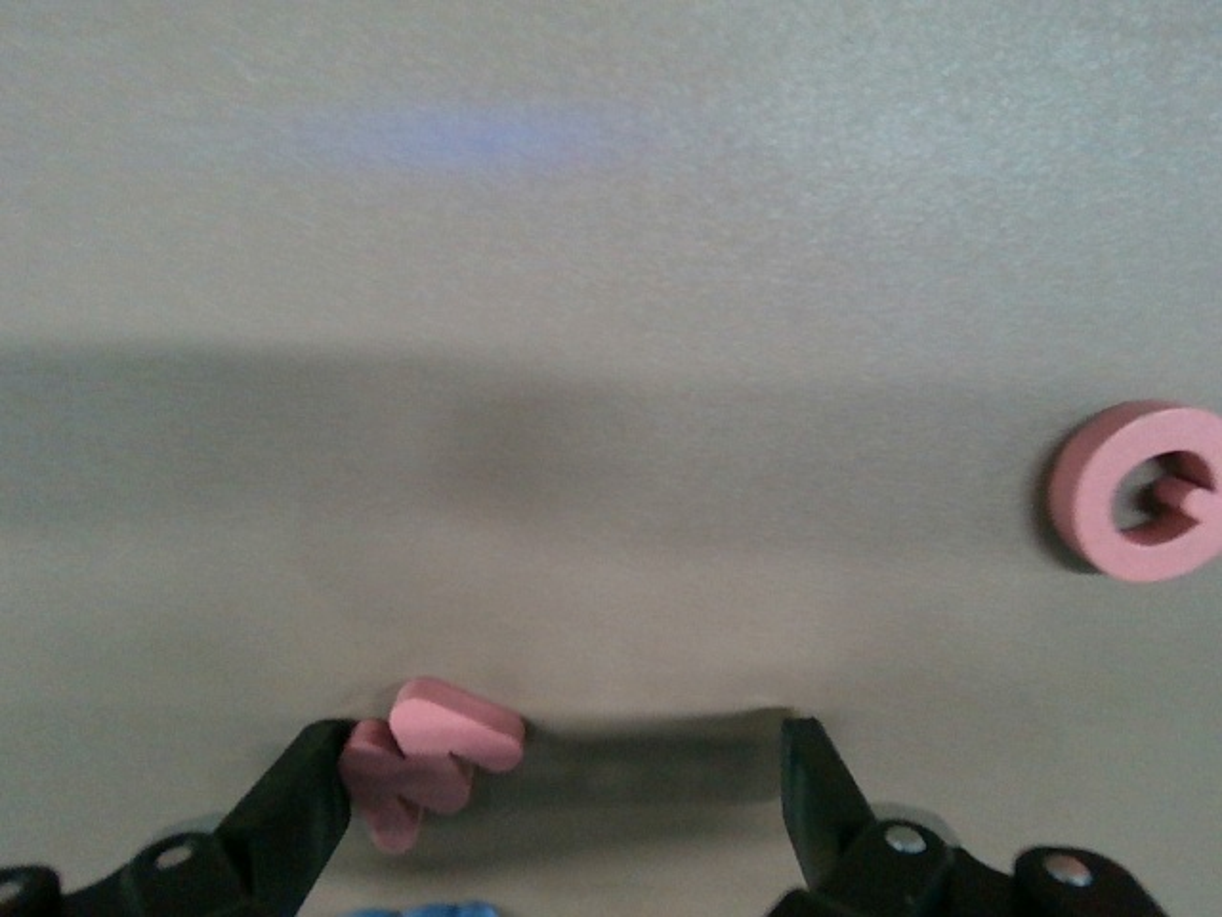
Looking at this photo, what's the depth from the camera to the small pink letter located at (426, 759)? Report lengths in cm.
~13.8cm
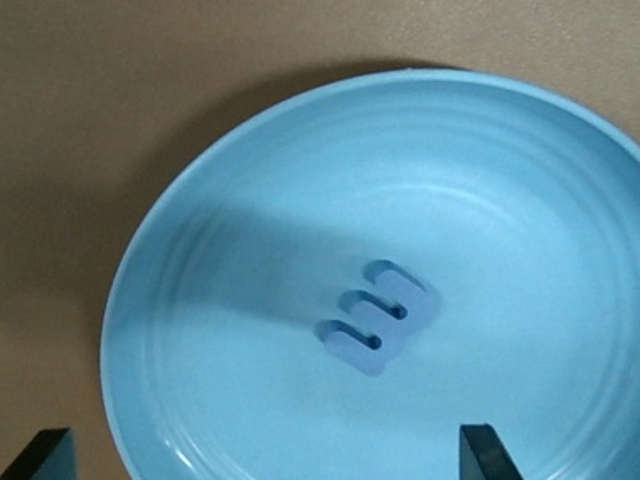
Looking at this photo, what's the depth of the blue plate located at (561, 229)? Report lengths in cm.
~21.7cm
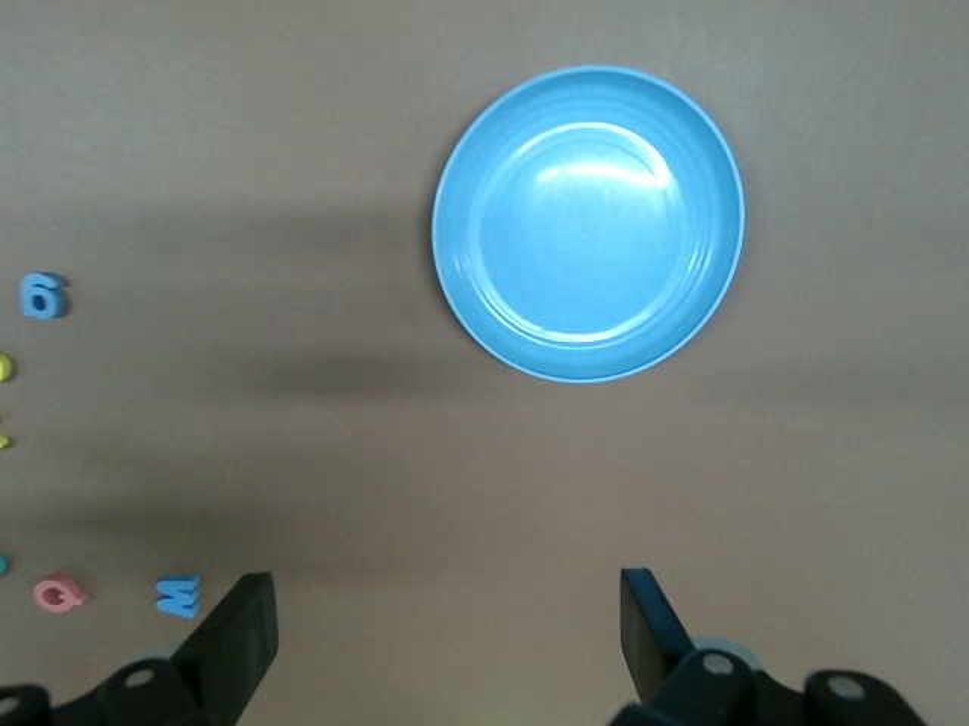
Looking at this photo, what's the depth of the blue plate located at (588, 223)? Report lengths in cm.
~38.7cm
